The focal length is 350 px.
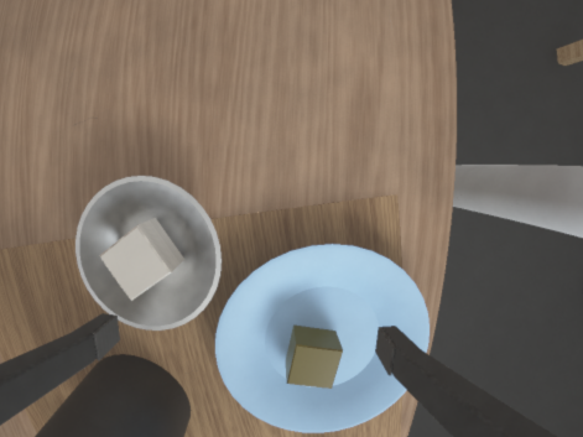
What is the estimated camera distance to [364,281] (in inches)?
8.72

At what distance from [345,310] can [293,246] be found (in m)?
0.056

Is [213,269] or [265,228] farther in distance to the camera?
[265,228]

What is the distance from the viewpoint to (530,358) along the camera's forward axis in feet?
3.666

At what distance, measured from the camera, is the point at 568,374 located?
115.4cm

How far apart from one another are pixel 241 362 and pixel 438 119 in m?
0.214

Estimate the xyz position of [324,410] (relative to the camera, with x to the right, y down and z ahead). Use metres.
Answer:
(0.026, 0.142, 0.231)

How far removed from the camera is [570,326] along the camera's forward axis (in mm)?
1113

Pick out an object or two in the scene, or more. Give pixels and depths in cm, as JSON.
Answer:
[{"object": "mug", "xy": [121, 435], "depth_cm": 15.4}, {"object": "cube", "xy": [312, 357], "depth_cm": 20.2}, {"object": "block", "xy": [141, 258], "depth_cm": 18.4}, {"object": "plate", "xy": [323, 302], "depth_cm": 22.8}, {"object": "bowl", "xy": [182, 232], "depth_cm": 21.7}]

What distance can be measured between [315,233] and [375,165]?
0.060 metres

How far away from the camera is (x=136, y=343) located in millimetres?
231

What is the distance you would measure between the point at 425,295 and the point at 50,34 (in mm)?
347

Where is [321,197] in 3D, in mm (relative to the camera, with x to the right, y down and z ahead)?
(19, -14, 224)

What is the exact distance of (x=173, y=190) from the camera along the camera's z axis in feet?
0.621

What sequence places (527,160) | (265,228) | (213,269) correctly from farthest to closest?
(527,160) → (265,228) → (213,269)

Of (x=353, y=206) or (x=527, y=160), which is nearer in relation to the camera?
(x=353, y=206)

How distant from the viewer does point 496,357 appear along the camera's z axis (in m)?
1.102

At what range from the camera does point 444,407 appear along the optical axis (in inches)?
2.62
